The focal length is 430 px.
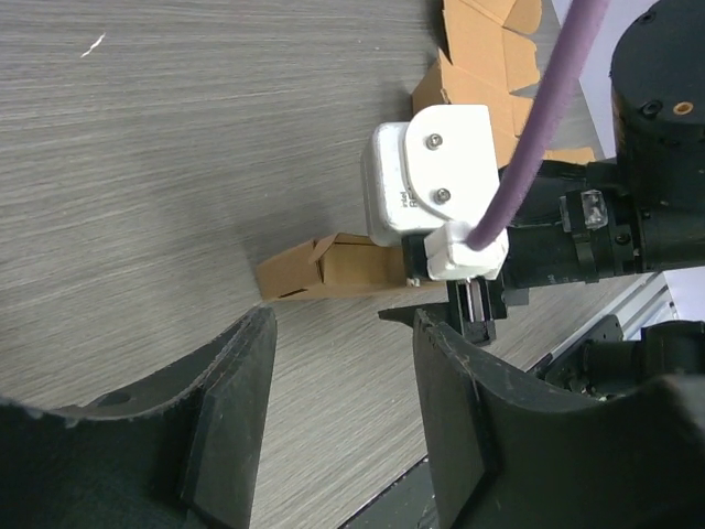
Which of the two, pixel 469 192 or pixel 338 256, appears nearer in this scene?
pixel 469 192

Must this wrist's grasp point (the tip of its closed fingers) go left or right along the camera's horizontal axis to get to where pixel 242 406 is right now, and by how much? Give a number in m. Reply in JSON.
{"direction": "left", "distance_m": 0.024}

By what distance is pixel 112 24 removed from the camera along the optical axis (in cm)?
29.0

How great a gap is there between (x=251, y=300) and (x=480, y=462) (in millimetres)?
253

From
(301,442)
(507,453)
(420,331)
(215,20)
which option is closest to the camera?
(507,453)

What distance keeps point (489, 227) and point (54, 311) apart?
241mm

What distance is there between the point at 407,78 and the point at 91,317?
36.5 centimetres

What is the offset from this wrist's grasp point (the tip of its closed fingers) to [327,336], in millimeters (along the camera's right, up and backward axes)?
(-17, -36, -191)

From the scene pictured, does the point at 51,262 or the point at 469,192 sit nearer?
the point at 469,192

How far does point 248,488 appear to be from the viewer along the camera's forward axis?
113 mm

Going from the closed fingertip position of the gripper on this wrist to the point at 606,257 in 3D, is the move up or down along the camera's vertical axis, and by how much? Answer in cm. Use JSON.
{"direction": "up", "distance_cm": 2.3}

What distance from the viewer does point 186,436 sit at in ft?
0.230

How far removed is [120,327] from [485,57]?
1.656ft

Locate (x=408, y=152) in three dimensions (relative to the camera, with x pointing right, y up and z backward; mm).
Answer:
(20, 41, -156)

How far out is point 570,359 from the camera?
504mm

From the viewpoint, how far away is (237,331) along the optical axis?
0.120 meters

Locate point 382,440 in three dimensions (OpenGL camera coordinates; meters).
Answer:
(0.024, -0.141, -0.351)

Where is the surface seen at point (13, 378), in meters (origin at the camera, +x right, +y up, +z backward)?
(-0.181, -0.060, -0.228)

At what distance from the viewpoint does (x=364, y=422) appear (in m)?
0.345

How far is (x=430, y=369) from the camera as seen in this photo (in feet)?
0.400

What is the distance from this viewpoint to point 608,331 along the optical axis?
0.568 meters

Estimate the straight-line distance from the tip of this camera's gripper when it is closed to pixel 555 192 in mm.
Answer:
127

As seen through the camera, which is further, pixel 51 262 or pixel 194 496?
pixel 51 262

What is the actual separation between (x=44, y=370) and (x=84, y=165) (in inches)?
4.86

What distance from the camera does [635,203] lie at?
18.3 cm

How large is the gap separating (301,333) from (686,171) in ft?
0.825

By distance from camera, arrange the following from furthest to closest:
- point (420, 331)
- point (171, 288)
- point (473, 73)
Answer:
1. point (473, 73)
2. point (171, 288)
3. point (420, 331)
